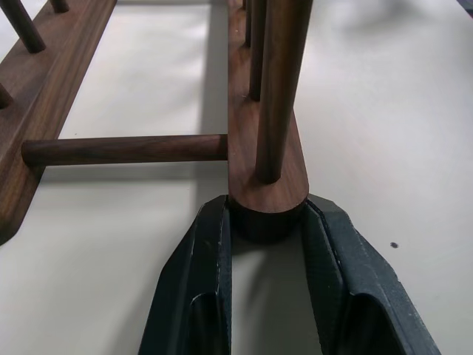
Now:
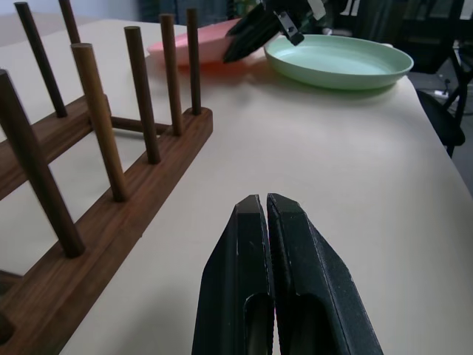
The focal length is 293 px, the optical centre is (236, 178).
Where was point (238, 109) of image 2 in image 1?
out of view
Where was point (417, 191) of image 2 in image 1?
[418, 25]
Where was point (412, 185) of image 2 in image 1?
[412, 20]
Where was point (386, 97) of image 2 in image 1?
out of view
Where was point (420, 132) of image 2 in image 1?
out of view
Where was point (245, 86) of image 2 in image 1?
out of view
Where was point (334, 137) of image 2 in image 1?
out of view
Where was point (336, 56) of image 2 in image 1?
out of view
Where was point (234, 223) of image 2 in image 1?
on the gripper
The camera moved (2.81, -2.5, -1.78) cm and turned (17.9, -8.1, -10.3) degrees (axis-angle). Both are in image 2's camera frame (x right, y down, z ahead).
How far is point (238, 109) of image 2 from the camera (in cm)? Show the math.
In image 1: out of view, so can't triangulate
Estimated depth ≈ 29.9 cm
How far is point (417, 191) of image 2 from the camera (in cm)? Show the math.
In image 1: (418, 25)
Lens distortion: small
With the camera's turn undone = (418, 25) rotated by (-17.9, 8.1, 10.3) degrees = (478, 156)
Disparity in x = 478 - 417 = 61 px
Pixels from centre = 478 - 236 = 242 px
Depth = (focal length × move right - pixels from centre × move ahead) / disparity = (293 × 2.81 - 242 × (-1.78)) / 61 = (823.33 - (-430.76)) / 61 = 1254.09 / 61 = 20.6 cm
